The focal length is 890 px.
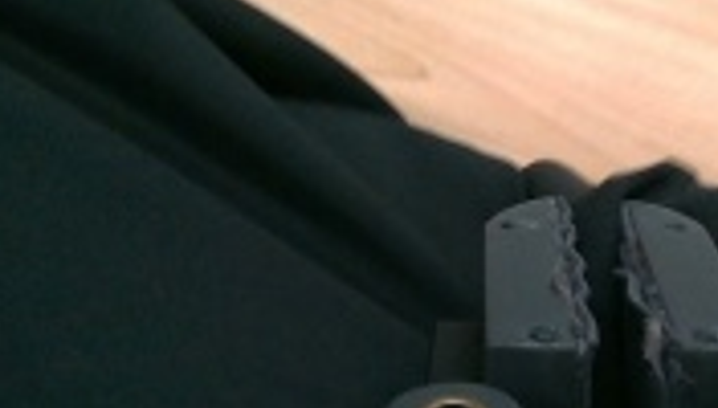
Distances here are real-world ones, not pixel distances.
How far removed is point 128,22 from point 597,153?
0.103 metres

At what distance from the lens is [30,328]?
0.490 ft

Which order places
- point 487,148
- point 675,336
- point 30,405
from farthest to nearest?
1. point 487,148
2. point 30,405
3. point 675,336

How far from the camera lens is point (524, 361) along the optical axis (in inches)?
3.04

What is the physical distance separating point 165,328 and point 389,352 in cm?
3.8

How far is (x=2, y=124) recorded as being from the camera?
179 mm

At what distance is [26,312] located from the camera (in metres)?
0.152

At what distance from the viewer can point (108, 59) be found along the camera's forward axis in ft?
0.603

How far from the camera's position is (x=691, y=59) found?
0.705 ft

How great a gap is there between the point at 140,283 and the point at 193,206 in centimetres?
1.9

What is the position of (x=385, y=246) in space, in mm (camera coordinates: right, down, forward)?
(6, 8, 168)

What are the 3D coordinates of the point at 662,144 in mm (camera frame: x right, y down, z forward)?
(71, -14, 199)

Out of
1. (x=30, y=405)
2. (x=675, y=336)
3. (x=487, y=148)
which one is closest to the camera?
(x=675, y=336)

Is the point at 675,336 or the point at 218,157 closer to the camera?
the point at 675,336

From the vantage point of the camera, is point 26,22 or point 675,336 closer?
point 675,336

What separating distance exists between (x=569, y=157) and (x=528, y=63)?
0.110ft

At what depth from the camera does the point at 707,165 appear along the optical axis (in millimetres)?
193

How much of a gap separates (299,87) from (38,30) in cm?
5.2

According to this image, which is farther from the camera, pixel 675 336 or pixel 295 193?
pixel 295 193

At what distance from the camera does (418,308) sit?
0.542ft

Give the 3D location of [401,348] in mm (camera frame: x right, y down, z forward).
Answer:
(8, 26, 161)

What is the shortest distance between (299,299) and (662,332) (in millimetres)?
96

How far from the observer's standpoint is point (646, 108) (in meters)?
0.208
